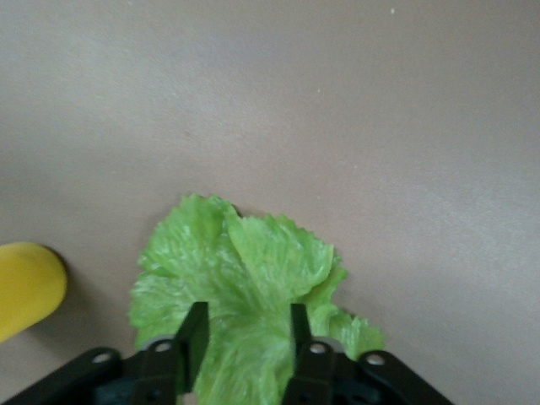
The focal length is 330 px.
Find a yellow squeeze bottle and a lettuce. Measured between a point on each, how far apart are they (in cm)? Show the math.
Yellow squeeze bottle: pixel (32, 272), depth ≈ 16.7 cm
Lettuce: pixel (251, 266), depth ≈ 17.4 cm
Difference across the image ≈ 11.3 cm
Depth difference = 17.4 - 16.7 = 0.7 cm
Distance = √(difference across the image² + depth difference²) = √(11.3² + 0.7²) = 11.3 cm
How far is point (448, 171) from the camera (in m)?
0.182
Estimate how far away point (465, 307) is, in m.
0.185
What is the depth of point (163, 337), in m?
0.124
